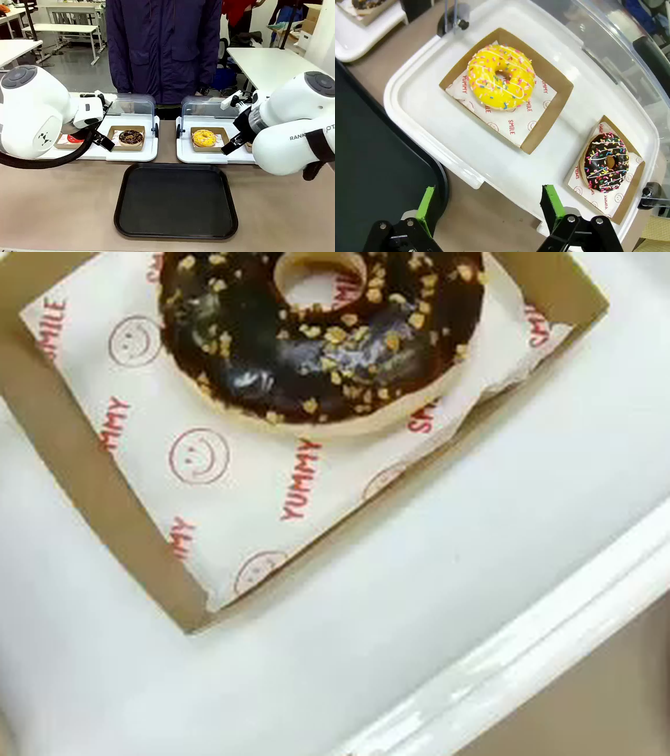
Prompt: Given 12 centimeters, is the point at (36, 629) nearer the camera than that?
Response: No

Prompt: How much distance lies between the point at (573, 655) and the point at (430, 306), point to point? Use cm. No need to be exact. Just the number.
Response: 10

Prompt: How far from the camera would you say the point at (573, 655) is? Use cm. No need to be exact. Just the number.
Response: 21

